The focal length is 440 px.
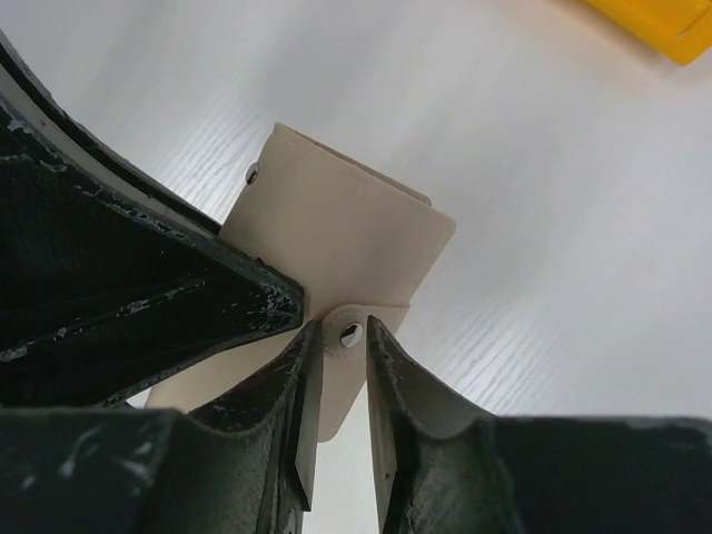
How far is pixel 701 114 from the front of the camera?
26.4 cm

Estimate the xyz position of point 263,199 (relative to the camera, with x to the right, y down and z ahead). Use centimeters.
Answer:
(-2.7, -2.1, 12.8)

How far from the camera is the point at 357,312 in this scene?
153 mm

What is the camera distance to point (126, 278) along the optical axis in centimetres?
10.7

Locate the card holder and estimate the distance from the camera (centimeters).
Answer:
(334, 228), 13.6 centimeters

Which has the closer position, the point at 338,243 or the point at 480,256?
the point at 338,243

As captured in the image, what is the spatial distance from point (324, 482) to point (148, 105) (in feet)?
0.94

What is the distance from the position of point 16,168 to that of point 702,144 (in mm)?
337

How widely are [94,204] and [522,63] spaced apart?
26.8cm

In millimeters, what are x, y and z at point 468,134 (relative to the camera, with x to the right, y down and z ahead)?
(72, -87, 278)

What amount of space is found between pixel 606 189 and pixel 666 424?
0.28 metres

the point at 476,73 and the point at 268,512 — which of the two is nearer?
the point at 268,512

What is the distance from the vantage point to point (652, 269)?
0.887ft

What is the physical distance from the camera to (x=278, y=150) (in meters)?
0.12

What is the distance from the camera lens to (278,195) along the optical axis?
127 mm

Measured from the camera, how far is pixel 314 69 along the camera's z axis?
0.29 m

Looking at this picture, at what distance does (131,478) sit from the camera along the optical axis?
31mm

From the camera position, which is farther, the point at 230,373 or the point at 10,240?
the point at 230,373
